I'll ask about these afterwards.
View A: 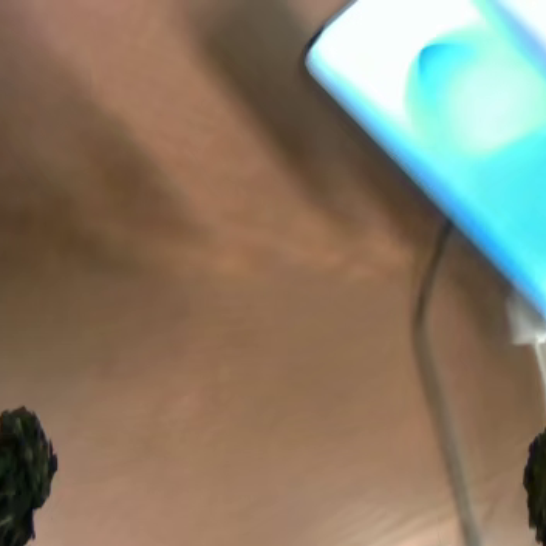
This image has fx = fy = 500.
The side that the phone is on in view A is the right.
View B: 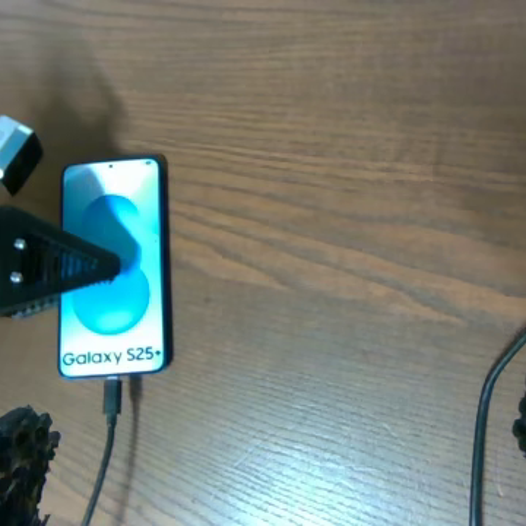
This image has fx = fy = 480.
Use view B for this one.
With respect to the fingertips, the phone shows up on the left side of the frame.
